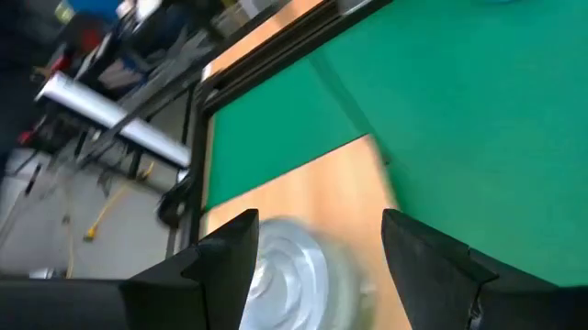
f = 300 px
- lateral delta fingertips to the tin lid near (286, 269)
- Left by 1.6 cm
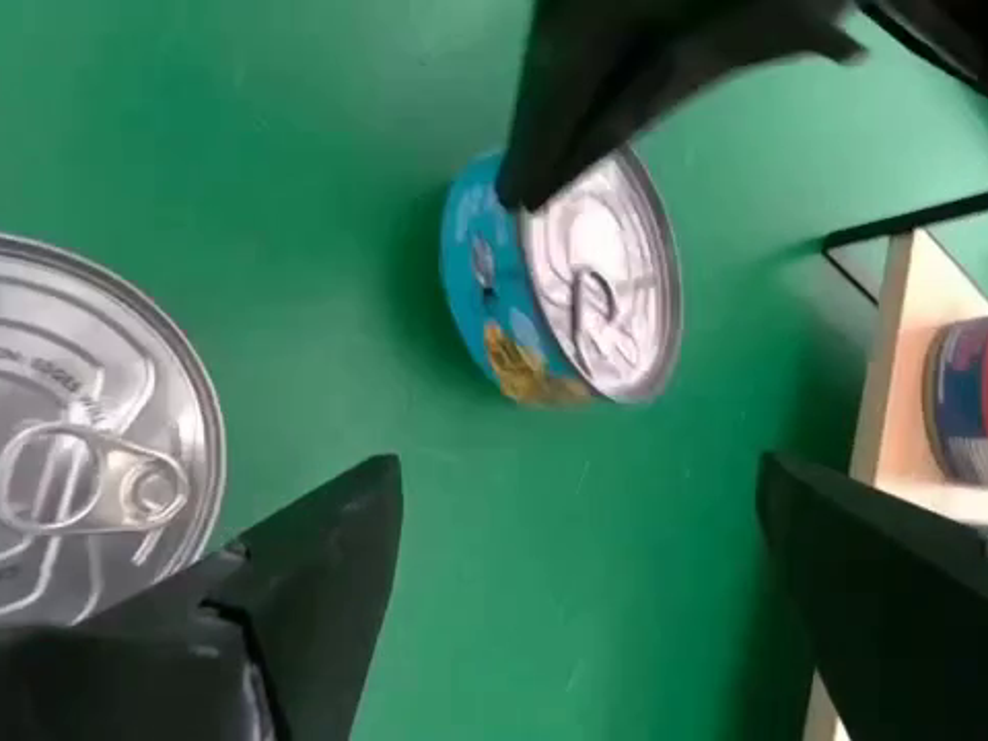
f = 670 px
- lateral delta fingertips to the silver-lidded tin near (15, 420)
- Left by 10.8 cm
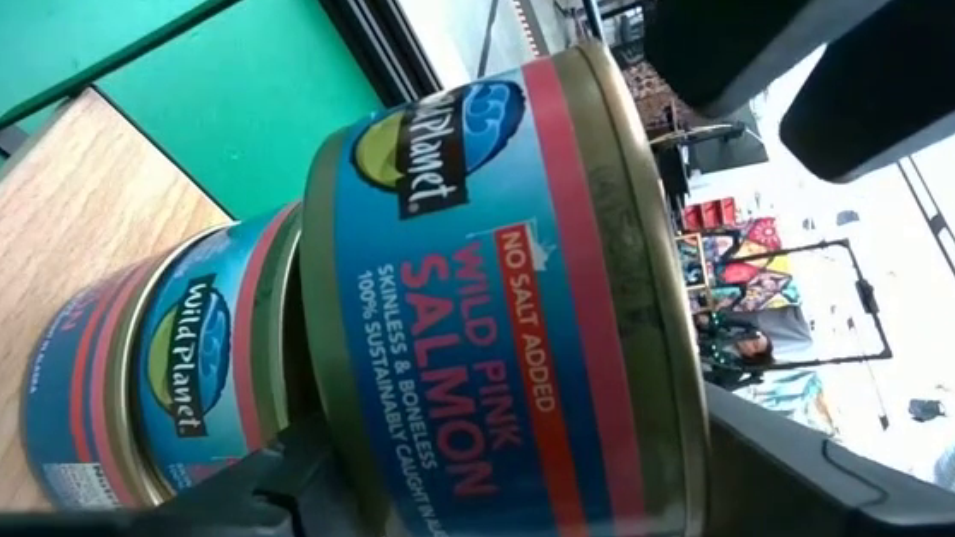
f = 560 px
- lateral delta fingertips to the top salmon tin near (500, 288)
- Left by 0.6 cm
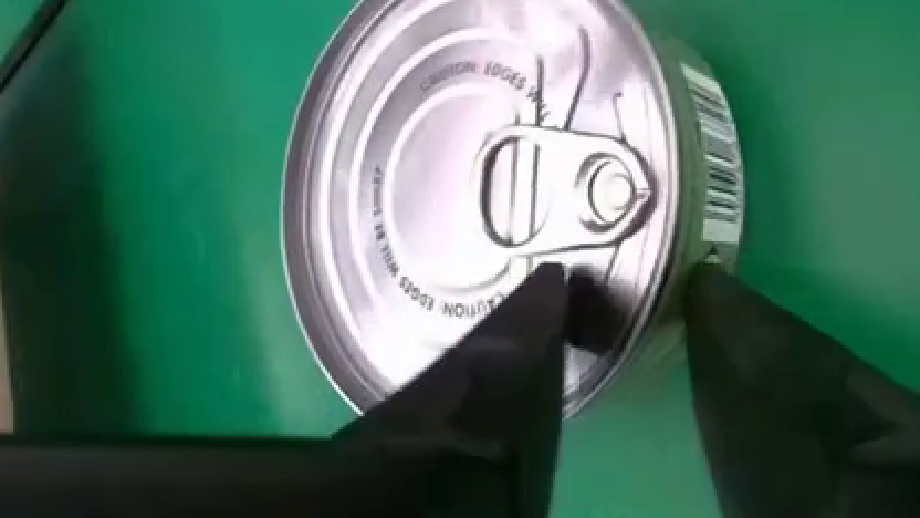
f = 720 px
- lateral delta fingertips to the short tin near (498, 184)
- Left by 2.1 cm
